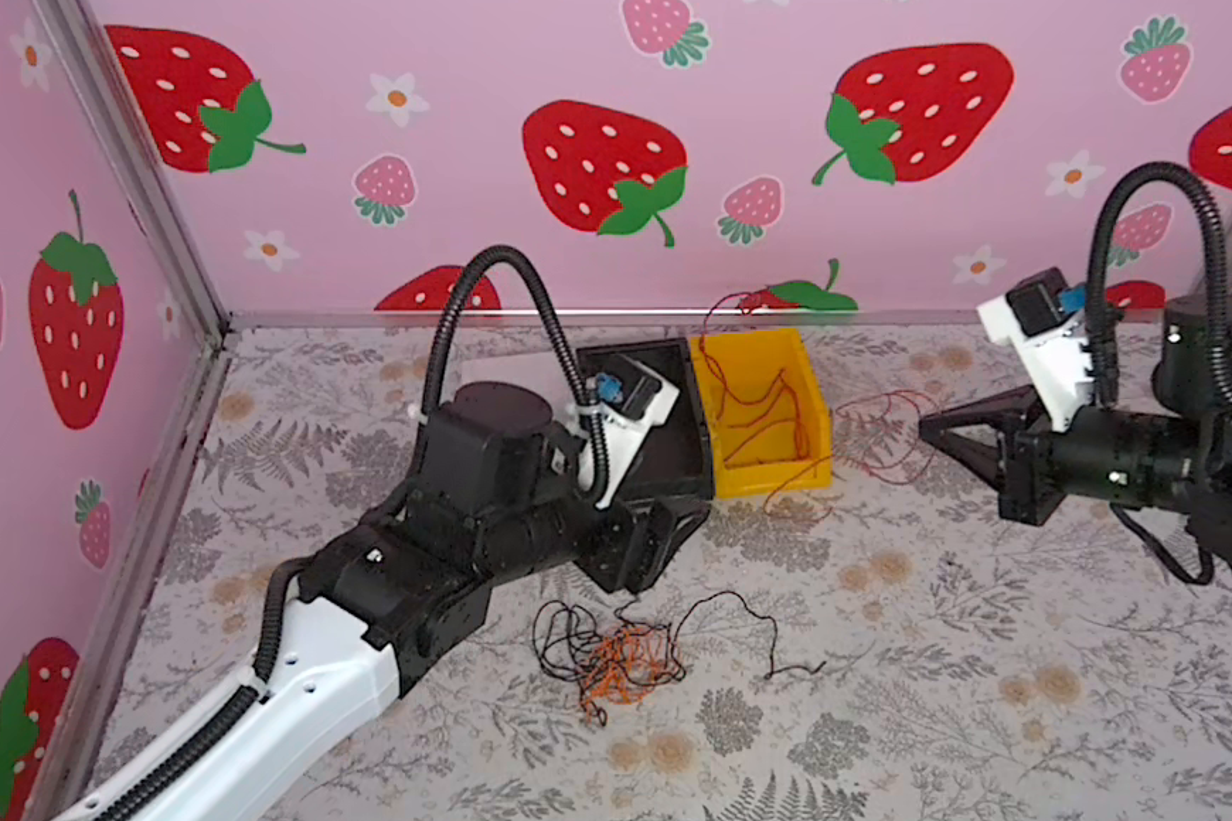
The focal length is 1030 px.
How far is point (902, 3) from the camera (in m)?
0.976
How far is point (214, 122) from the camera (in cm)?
106.6
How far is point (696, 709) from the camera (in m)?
0.928
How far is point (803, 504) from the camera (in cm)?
107.1
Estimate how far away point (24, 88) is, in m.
0.921
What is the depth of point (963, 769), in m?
0.893
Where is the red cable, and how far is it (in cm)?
(746, 402), 114.4 cm
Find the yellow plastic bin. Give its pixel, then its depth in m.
(768, 422), 1.102 m
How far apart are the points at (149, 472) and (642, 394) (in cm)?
74.9
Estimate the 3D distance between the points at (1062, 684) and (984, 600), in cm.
10.1
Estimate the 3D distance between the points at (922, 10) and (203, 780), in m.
0.887
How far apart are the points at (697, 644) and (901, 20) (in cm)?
62.4
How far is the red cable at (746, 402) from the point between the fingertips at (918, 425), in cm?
43.8
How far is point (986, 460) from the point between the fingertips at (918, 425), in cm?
5.3
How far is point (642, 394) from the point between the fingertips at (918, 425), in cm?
20.6
